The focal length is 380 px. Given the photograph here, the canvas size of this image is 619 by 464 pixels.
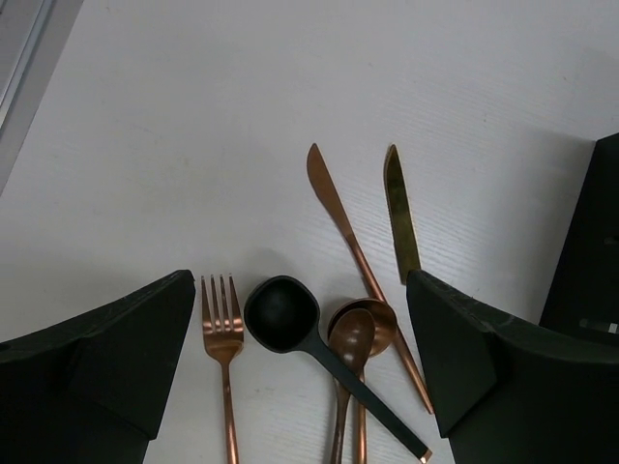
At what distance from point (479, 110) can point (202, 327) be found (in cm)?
26.5

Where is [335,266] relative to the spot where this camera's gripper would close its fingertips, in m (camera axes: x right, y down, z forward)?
(0.022, 0.004, 0.122)

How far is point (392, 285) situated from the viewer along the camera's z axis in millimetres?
277

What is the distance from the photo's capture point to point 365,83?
0.934ft

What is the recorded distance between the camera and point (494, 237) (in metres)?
0.292

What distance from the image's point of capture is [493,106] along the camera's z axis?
0.983 feet

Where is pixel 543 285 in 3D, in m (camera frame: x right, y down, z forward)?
(0.182, 0.038, 0.296)

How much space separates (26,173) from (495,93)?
0.347 m

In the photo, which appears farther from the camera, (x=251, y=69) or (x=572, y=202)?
(x=572, y=202)

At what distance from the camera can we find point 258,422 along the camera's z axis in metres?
0.256

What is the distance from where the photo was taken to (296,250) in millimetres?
268

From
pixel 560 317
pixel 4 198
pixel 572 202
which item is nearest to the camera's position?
pixel 4 198

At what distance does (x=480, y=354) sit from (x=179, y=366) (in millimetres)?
218

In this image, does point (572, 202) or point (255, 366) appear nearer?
point (255, 366)

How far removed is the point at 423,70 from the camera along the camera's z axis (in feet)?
0.960

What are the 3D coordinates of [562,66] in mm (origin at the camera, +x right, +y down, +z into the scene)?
(208, -143, 312)

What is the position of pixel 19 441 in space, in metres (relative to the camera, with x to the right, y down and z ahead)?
(-0.050, 0.035, 0.065)

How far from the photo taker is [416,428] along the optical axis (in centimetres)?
27.2

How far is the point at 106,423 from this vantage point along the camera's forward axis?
0.087 m

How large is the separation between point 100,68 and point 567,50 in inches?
14.40

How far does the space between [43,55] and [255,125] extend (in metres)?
0.156

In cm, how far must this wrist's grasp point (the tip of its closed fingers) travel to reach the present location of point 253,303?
9.4

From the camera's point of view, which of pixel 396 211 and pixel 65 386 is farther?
pixel 396 211

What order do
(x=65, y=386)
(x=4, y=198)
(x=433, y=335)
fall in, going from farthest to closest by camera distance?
(x=4, y=198) > (x=433, y=335) > (x=65, y=386)

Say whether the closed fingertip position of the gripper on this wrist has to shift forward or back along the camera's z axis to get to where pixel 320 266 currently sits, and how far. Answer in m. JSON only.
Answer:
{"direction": "forward", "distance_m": 0.121}

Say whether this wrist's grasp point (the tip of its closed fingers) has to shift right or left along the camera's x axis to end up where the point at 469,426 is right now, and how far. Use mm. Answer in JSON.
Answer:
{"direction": "right", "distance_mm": 44}

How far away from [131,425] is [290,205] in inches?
7.44
